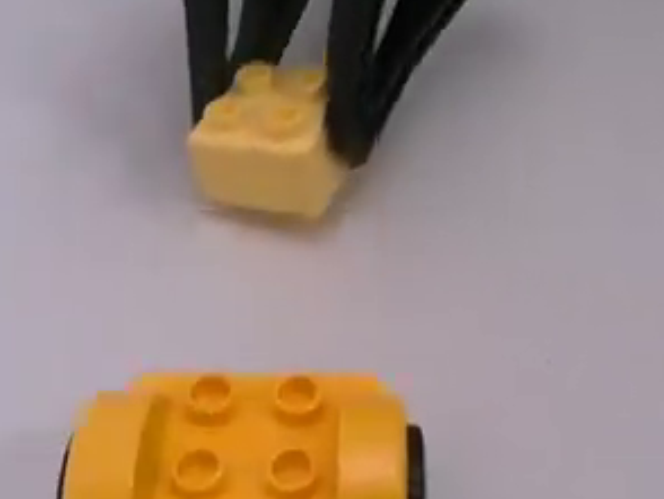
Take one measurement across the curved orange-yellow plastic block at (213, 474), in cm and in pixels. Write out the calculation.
Actual size ≈ 5.5 cm
Edges: (67, 473), (408, 477)
Size in pixels = √((408 - 67)² + (477 - 473)²) = 341 px
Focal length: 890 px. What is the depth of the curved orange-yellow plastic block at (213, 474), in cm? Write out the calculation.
Depth = focal length × actual size / size in pixels = 890 × 5.5 / 341 = 14.4 cm
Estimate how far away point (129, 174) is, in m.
0.236
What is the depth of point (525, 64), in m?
0.282
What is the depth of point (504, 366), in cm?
20.0
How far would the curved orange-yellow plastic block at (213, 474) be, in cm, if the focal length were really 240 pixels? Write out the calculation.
Depth = focal length × actual size / size in pixels = 240 × 5.5 / 341 = 3.9 cm
